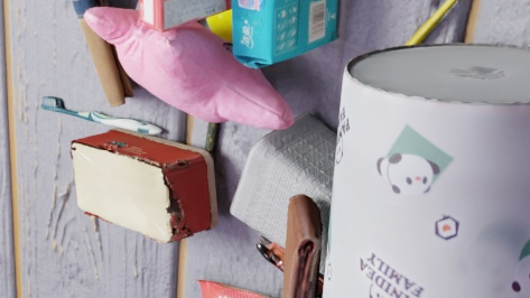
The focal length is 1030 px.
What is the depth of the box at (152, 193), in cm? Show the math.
Opposite edges: (72, 168), (217, 204)
Actual size parallel to the image plane ≈ 15.1 cm
Apparent size = √((217 - 72)² + (204 - 168)²) = 149 px
Depth = focal length × actual size / apparent size = 1030 × 15.1 / 149 = 104.4 cm
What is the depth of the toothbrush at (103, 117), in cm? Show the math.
Opposite edges: (41, 100), (165, 134)
Actual size parallel to the image plane ≈ 13.9 cm
Apparent size = √((165 - 41)² + (134 - 100)²) = 129 px
Depth = focal length × actual size / apparent size = 1030 × 13.9 / 129 = 111.0 cm
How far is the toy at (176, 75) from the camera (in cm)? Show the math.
Opposite edges: (95, 8), (280, 129)
Actual size parallel to the image plane ≈ 18.9 cm
Apparent size = √((280 - 95)² + (129 - 8)²) = 221 px
Depth = focal length × actual size / apparent size = 1030 × 18.9 / 221 = 88.1 cm
